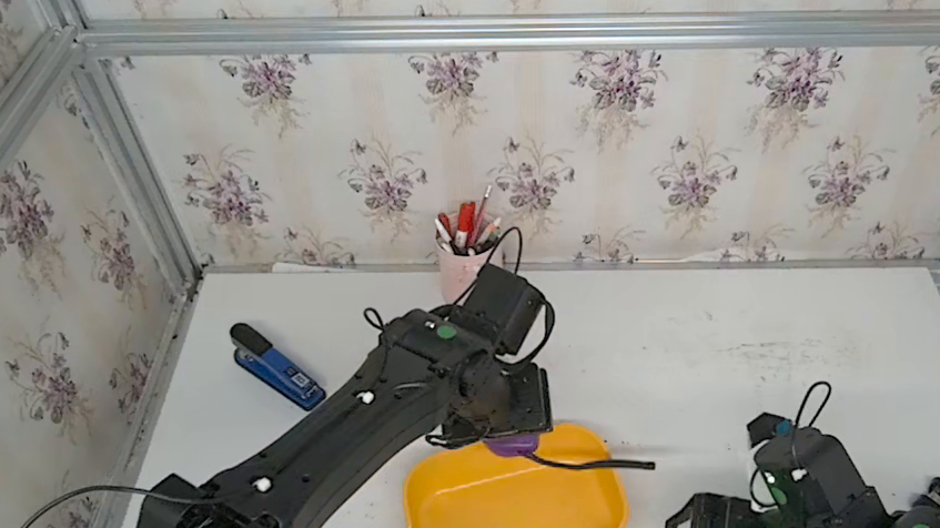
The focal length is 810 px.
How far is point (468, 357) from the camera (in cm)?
61.2
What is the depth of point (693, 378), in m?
1.11
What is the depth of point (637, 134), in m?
1.11
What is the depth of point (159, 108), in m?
1.05
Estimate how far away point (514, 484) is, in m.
0.99
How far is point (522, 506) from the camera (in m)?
0.97
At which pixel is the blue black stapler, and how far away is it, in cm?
(254, 353), 106.8 cm
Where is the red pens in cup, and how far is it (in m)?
(470, 234), 1.140 m
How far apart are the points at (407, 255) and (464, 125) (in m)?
0.24
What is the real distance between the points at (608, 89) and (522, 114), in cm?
11.9
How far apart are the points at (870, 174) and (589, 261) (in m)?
0.43
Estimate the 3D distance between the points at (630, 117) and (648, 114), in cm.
2.4
